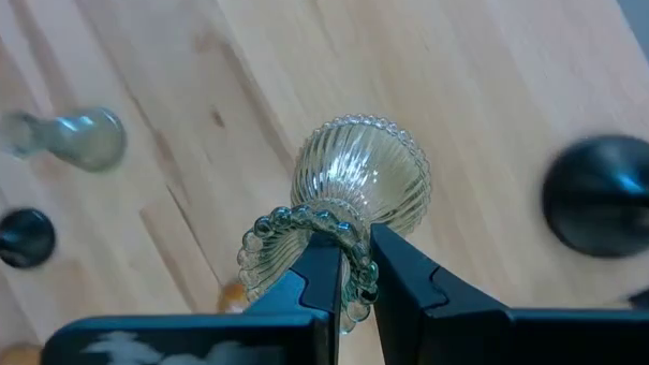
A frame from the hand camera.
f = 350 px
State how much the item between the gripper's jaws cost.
Can't tell from the photo.
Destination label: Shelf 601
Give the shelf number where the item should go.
Shelf 601
i need the depth for the spot at pixel <322, 225>
Measure in inches. Answer in a sentence.
Seen from the camera, the spot at pixel <322, 225> lies at a depth of 4.0 in.
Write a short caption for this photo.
A dark gripper holds a ribbed, see-through object with a beaded rim above a pale wooden surface.
what is distance of the spot at pixel <445, 105> to the camera
Measure in inches. Answer in a sentence.
Looking through the camera, the spot at pixel <445, 105> is about 7.8 in away.
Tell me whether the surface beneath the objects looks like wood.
Yes, it does.
